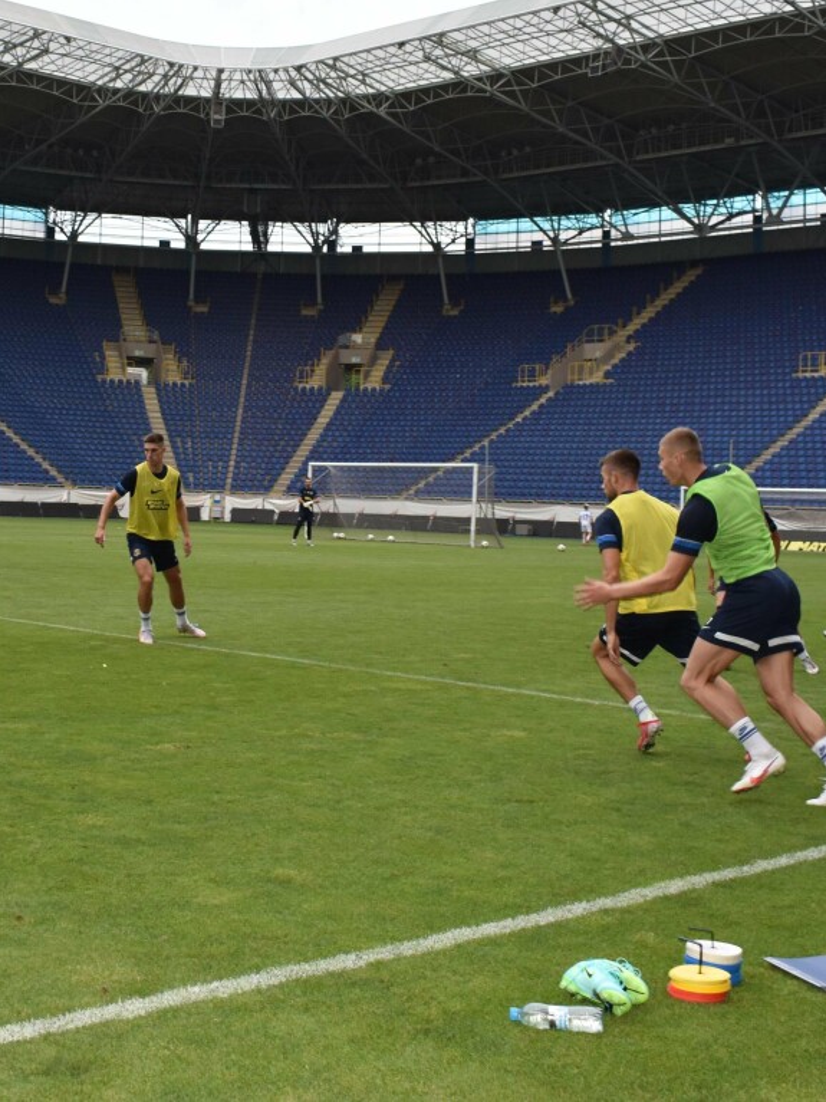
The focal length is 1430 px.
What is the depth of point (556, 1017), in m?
4.62
